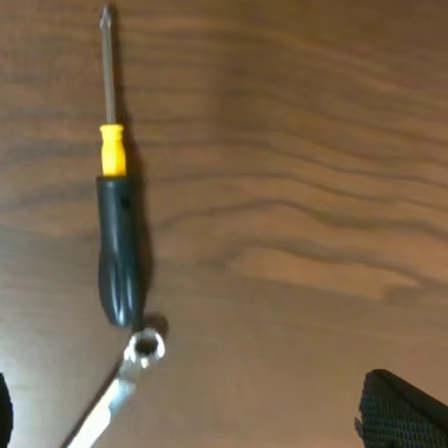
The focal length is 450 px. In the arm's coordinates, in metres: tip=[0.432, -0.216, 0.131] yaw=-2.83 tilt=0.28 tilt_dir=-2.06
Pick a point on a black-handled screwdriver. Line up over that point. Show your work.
Black-handled screwdriver: pixel (120, 293)
Spot straight below the gripper: (124, 256)
Offset right in the image ~ -0.002 m
Offset up in the image ~ -0.019 m
Image right, in the arm's axes = (cos(yaw), sin(yaw)) = (cos(-2.83), sin(-2.83)) = (-0.952, -0.307)
Image up, in the arm's axes = (-sin(yaw), cos(yaw)) = (0.307, -0.952)
Move = offset right * image right + offset up * image up = -0.002 * (-0.952, -0.307) + (-0.019) * (0.307, -0.952) = (-0.004, 0.019) m
Target = tip + move = (0.432, -0.216) + (-0.004, 0.019) = (0.428, -0.197) m
Distance to move = sqrt((-0.004)**2 + 0.019**2) = 0.019 m
Lined up before the move (within 0.02 m)? 0.019 < 0.02, so yes
